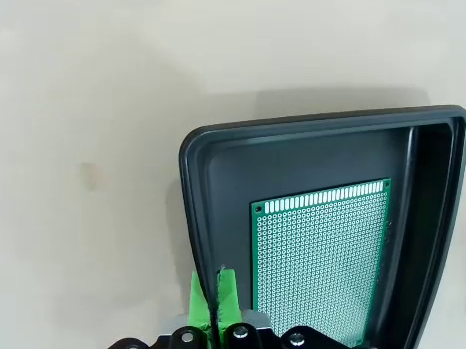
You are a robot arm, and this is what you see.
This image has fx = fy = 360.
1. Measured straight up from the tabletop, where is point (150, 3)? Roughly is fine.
0.00 m
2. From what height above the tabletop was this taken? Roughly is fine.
0.14 m
